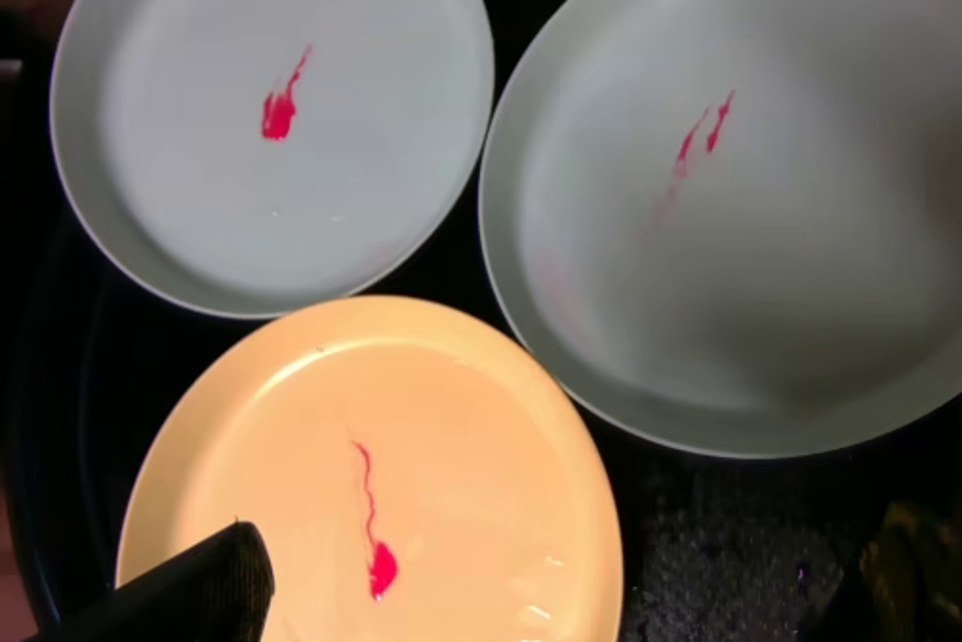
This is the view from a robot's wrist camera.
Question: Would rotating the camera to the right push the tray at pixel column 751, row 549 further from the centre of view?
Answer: no

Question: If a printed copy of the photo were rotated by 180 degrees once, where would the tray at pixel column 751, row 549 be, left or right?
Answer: left

